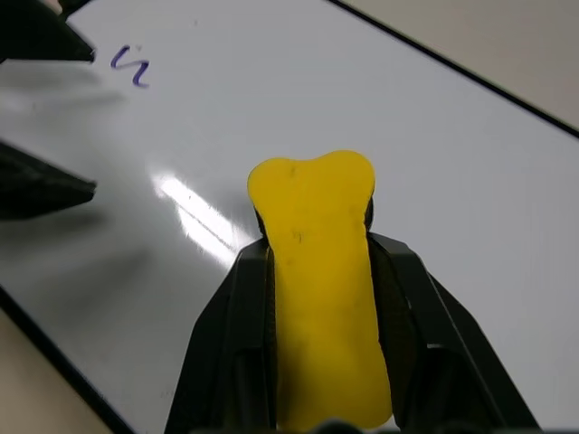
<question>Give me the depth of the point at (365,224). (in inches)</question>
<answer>About 3.8in.</answer>
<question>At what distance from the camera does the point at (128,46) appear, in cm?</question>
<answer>About 17.5cm.</answer>
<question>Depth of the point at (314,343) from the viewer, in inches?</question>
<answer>About 3.2in.</answer>
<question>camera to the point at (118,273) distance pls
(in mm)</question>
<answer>About 130mm.</answer>
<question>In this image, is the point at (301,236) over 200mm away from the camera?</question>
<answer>No.</answer>
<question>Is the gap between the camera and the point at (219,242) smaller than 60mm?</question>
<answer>No.</answer>
